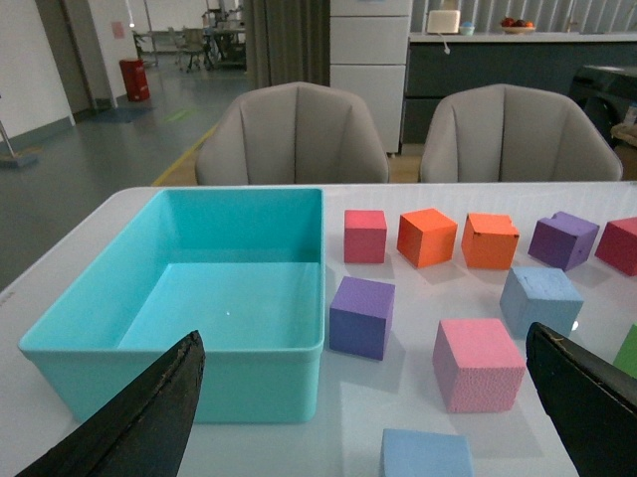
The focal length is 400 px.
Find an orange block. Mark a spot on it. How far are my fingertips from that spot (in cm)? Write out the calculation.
Where the fingertips would meet: at (352, 327), depth ~ 10.2 cm
Orange block: at (425, 231), depth ~ 53.9 cm
Ahead = object depth - fingertip depth = 53.9 - 10.2 = 43.7 cm
Right of the fingertips ~ 13.7 cm
Down from the fingertips ~ -3.9 cm
Total distance = sqrt(ahead**2 + right**2 + down**2) = sqrt(43.7**2 + 13.7**2 + (-3.9)**2) = 46.0 cm
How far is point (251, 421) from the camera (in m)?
0.35
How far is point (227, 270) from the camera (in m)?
0.57
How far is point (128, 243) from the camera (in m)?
0.47
